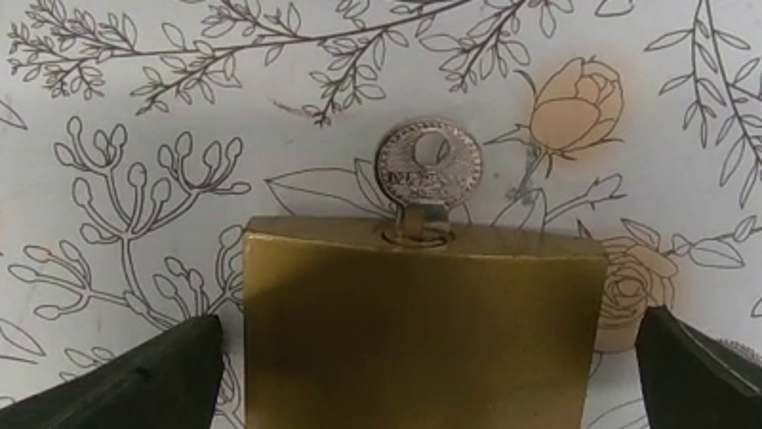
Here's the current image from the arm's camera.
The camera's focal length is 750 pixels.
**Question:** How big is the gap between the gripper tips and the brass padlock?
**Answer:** From the fingertips, the distance to the brass padlock comes to 1.2 cm.

